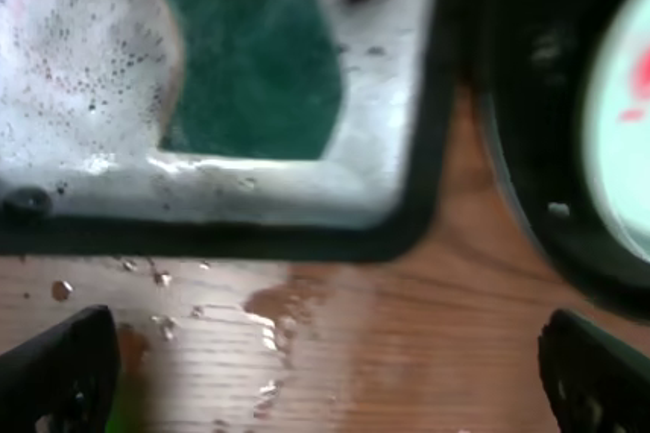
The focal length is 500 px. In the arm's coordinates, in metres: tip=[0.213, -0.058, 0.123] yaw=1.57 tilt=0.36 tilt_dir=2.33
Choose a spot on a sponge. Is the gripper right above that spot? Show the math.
Sponge: pixel (243, 38)
Spot straight below the gripper: (252, 176)
Error right in the picture ≈ -0.004 m
Error up in the picture ≈ 0.058 m
Picture right, in the arm's axes = (cos(yaw), sin(yaw)) = (cos(1.57), sin(1.57)) = (0.001, 1.000)
Picture up, in the arm's axes = (-sin(yaw), cos(yaw)) = (-1.000, 0.001)
Move = error right × picture right + error up × picture up = -0.004 × (0.001, 1.000) + 0.058 × (-1.000, 0.001) = (-0.058, -0.004) m
Goal = tip + move = (0.213, -0.058) + (-0.058, -0.004) = (0.155, -0.062) m
Distance to move = √((-0.058)² + (-0.004)²) = 0.058 m
Lined up (within 0.02 m)? 0.058 ≥ 0.02, so no
